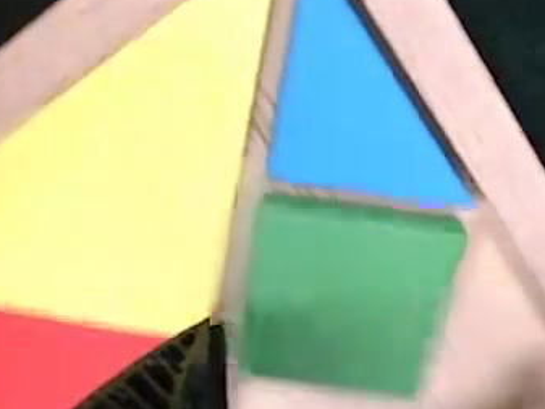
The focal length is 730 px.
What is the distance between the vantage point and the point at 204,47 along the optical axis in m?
0.12

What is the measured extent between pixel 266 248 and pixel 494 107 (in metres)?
0.04

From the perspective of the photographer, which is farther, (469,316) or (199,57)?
(469,316)

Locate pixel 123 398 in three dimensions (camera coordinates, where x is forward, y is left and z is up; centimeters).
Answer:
(10.7, 2.2, -2.9)

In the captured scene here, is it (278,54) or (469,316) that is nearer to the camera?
(278,54)

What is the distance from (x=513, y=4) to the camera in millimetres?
122

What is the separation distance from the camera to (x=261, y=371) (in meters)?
0.14

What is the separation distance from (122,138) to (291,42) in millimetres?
32

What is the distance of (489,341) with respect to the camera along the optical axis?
0.468ft

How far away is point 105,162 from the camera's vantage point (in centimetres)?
12.4

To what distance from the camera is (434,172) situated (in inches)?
4.92

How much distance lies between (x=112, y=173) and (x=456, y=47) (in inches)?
2.37

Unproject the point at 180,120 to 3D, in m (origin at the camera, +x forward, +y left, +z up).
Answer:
(0.122, 0.015, 0.014)

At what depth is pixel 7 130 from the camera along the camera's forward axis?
0.12 meters

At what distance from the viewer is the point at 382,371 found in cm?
13.8

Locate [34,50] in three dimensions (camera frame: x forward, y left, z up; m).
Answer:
(0.118, 0.037, 0.024)

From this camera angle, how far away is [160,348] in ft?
0.39

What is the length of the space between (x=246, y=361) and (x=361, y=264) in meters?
0.03

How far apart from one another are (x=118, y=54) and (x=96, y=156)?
0.02 metres

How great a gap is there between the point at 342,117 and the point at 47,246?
0.183 feet
